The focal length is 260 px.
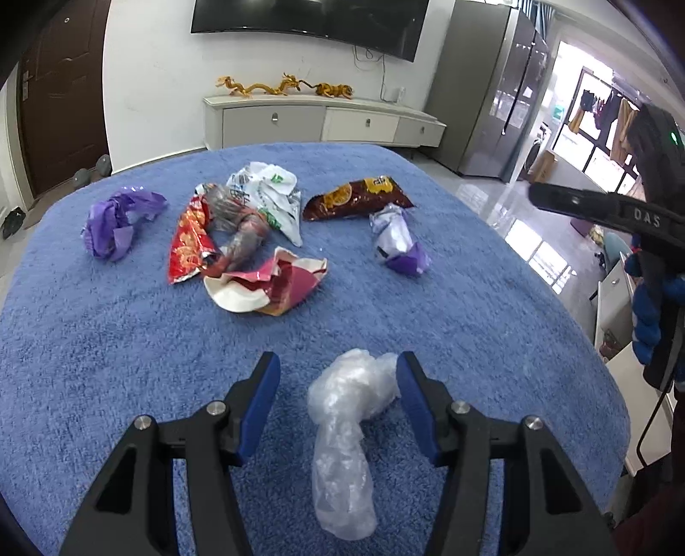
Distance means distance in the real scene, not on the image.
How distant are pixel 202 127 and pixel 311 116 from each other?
65.4 centimetres

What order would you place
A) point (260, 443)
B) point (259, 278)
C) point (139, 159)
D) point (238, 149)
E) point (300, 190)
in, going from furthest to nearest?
point (139, 159) > point (238, 149) > point (300, 190) > point (259, 278) > point (260, 443)

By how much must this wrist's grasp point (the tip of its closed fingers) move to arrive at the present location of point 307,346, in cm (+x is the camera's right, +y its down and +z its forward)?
(-1.8, 0.0, 2.2)

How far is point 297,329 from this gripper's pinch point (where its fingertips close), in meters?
0.039

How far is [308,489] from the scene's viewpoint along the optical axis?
0.323 feet

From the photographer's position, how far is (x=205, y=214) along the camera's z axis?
18.7 cm

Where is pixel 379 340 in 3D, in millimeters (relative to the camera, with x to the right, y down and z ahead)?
(26, 33, 165)

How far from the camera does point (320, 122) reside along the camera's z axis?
131.0 cm

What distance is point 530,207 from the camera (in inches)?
82.64

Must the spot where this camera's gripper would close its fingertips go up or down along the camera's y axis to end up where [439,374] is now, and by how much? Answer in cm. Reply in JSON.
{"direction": "down", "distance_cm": 2.1}

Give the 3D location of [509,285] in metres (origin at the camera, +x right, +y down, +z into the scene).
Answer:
(0.177, -0.003, 0.232)

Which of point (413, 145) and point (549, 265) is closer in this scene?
point (549, 265)

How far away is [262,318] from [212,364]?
0.143ft

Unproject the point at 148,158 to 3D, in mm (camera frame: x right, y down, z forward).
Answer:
(-1122, -761, 1103)

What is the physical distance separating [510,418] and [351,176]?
313 mm

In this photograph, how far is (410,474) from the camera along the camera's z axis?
109 mm

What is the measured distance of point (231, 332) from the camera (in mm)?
148

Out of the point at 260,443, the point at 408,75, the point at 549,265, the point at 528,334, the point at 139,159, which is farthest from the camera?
the point at 408,75

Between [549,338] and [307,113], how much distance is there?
1.496 meters

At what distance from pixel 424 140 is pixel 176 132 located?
71.97 inches

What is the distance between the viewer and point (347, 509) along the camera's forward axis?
0.242ft

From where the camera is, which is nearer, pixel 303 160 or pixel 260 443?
pixel 260 443

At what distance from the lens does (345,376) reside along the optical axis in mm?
117

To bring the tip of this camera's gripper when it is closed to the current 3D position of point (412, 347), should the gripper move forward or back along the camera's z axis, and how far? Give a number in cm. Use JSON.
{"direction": "forward", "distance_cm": 3.4}

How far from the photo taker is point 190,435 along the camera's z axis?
60 mm

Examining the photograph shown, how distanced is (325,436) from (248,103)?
1395mm

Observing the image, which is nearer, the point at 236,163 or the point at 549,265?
the point at 236,163
